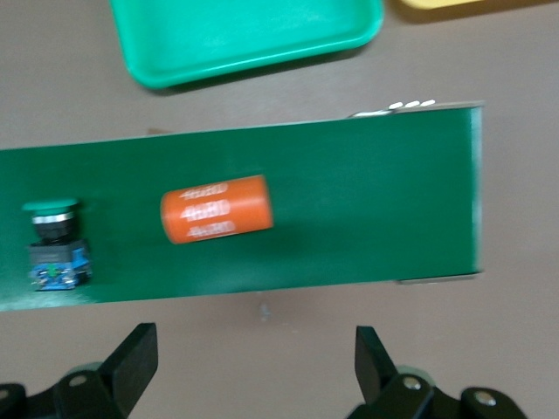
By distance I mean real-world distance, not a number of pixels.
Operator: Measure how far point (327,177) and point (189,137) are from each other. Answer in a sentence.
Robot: The segment joining point (327,177) and point (189,137) has a length of 0.125 m.
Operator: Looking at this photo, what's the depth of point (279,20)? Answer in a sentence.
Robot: The z-distance from the camera to point (279,20) is 0.342 m.
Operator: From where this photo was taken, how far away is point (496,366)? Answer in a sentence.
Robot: In camera coordinates, point (496,366) has a depth of 0.400 m.
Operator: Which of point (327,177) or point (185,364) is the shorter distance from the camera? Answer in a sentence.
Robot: Between point (327,177) and point (185,364), the one that comes first in depth is point (327,177).
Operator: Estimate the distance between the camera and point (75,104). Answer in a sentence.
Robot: Point (75,104) lies at roughly 0.357 m from the camera.
